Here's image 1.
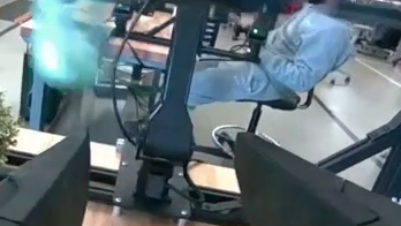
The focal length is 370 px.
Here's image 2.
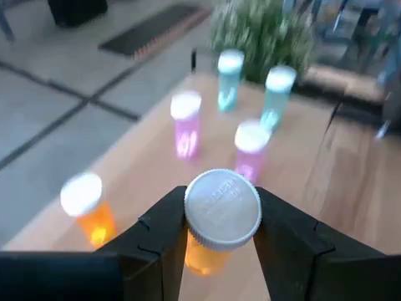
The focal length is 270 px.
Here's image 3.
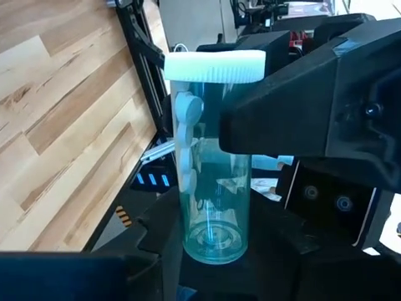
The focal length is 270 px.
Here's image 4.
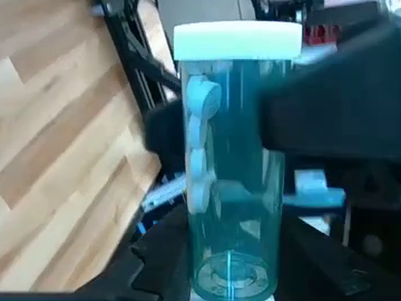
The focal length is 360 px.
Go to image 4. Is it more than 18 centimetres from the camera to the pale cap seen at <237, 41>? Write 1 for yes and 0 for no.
0
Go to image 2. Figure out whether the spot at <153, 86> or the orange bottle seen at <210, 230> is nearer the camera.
The orange bottle seen at <210, 230>
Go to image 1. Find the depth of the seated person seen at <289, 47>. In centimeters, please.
189.9 centimetres
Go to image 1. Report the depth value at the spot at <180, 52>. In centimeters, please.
55.4 centimetres
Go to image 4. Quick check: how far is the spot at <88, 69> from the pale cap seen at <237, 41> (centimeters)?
47.9 centimetres
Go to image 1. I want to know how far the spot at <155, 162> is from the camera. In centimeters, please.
60.6 centimetres
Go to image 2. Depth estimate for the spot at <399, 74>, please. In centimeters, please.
56.0 centimetres
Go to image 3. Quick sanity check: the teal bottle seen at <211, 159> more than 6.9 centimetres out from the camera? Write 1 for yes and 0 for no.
1
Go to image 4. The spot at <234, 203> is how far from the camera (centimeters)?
9.0 centimetres
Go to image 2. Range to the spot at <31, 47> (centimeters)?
260.6 centimetres
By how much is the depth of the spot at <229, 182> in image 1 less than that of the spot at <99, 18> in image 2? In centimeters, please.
235.4 centimetres
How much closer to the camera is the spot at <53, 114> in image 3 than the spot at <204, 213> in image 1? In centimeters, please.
24.3 centimetres
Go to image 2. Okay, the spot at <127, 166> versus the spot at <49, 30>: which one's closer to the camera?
The spot at <127, 166>
